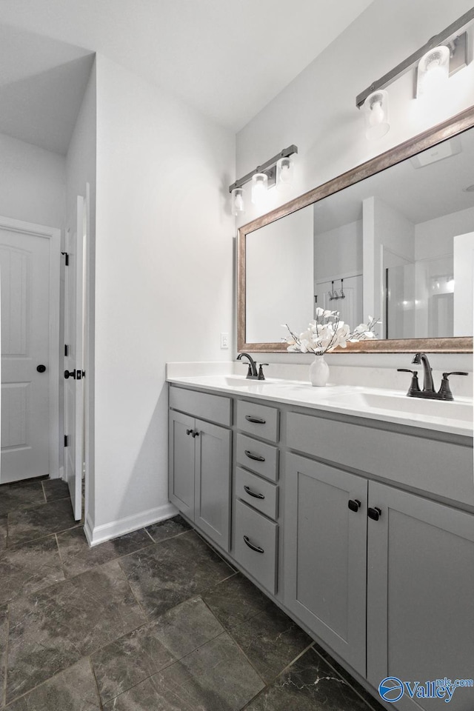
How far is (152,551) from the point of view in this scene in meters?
1.75

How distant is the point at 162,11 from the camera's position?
157 cm

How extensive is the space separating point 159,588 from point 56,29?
107 inches

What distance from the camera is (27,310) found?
2.67 metres

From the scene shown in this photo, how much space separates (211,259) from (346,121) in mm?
1093

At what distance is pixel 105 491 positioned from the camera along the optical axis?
73.7 inches

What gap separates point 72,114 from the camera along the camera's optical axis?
2.29m

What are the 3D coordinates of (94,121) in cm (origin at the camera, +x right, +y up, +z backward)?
(-79, 129, -184)

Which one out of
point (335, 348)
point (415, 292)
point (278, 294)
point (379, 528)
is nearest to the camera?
point (379, 528)

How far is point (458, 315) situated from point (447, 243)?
11.7 inches

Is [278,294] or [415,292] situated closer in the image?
[415,292]

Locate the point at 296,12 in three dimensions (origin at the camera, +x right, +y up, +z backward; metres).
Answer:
(0.28, 1.64, -1.59)

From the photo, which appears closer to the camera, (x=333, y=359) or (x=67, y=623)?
(x=67, y=623)

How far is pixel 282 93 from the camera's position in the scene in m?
2.06

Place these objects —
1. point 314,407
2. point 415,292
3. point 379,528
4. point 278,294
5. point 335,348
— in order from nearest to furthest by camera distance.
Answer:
1. point 379,528
2. point 314,407
3. point 415,292
4. point 335,348
5. point 278,294

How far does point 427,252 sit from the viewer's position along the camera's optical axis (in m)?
1.39

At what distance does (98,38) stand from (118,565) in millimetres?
2672

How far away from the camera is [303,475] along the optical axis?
1181 mm

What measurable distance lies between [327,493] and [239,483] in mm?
504

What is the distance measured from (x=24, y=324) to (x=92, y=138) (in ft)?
4.98

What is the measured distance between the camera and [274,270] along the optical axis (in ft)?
7.13

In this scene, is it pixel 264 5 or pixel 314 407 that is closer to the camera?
pixel 314 407

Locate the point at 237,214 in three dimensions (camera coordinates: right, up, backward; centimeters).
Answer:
(0, 102, -242)
